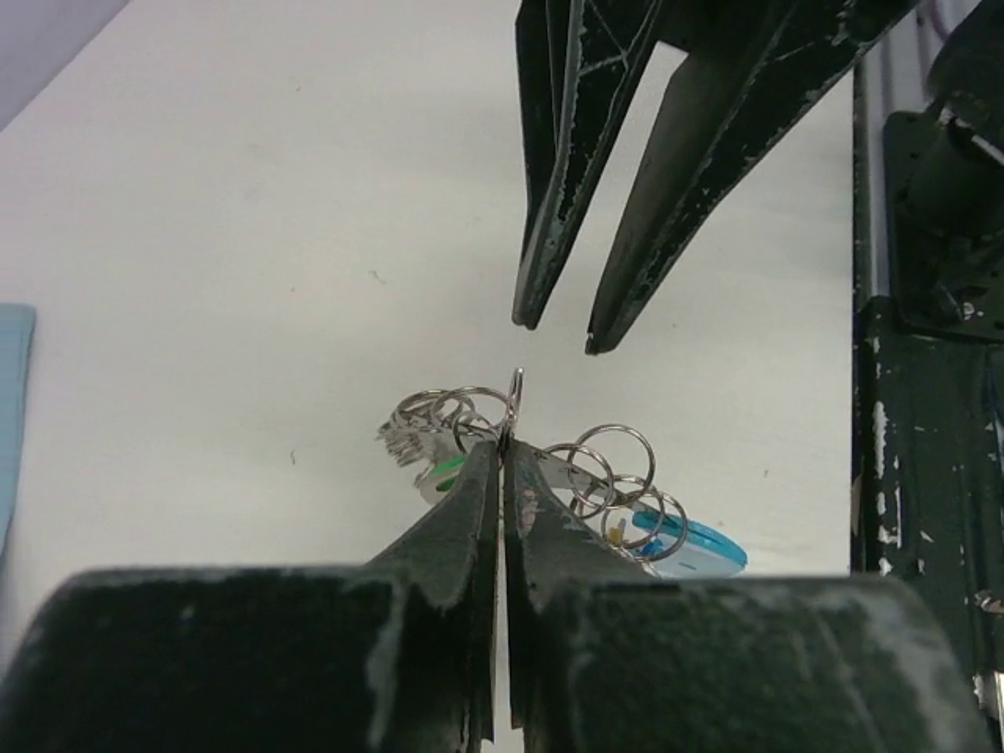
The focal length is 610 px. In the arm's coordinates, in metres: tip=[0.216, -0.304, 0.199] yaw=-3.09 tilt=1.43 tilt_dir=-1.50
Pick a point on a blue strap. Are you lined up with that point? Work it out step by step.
Blue strap: at (16, 317)
Going straight down, the gripper lands at: (545, 605)
Offset right in the image ≈ -0.349 m
Offset up in the image ≈ 0.188 m
Image right, in the arm's axes = (cos(yaw), sin(yaw)) = (cos(-3.09), sin(-3.09)) = (-0.999, -0.052)
Image up, in the arm's axes = (-sin(yaw), cos(yaw)) = (0.052, -0.999)
Move = offset right × image right + offset up × image up = -0.349 × (-0.999, -0.052) + 0.188 × (0.052, -0.999) = (0.358, -0.170) m
New position = tip + move = (0.216, -0.304) + (0.358, -0.170) = (0.574, -0.474) m
Distance to move = √(0.358² + (-0.170)²) = 0.396 m
Lined up (within 0.02 m)? 0.396 ≥ 0.02, so no
